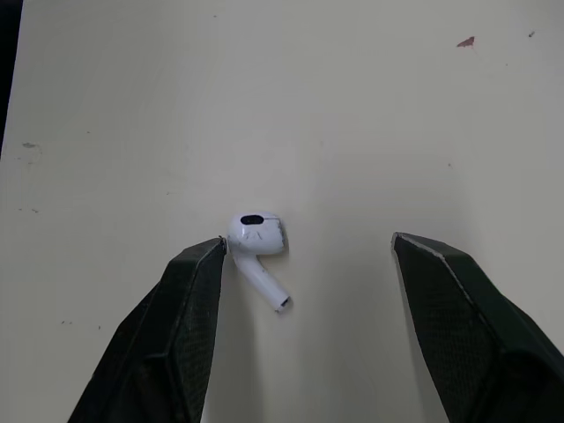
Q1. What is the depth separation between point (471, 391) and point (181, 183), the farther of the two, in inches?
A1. 1.9

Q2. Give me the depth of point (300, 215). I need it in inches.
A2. 4.3

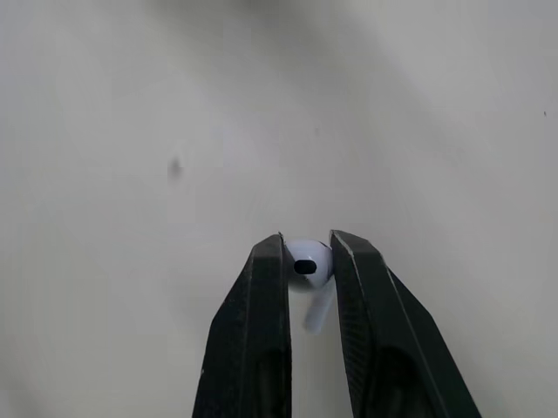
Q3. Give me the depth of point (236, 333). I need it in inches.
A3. 2.5

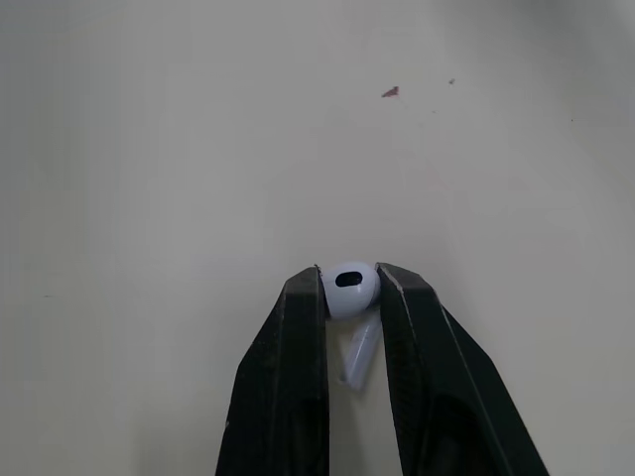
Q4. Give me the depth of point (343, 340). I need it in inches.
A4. 3.7

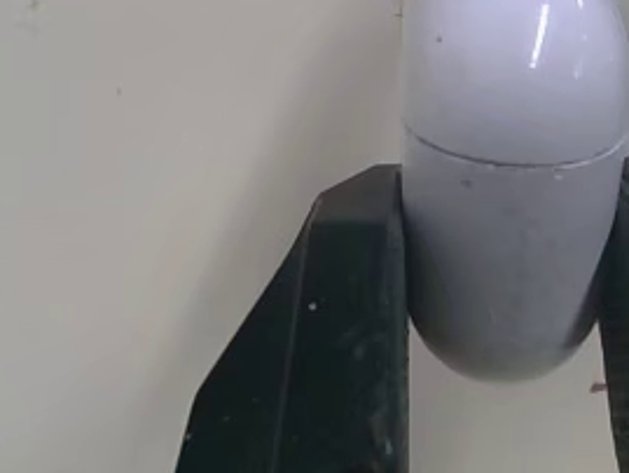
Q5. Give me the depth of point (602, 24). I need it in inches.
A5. 3.0

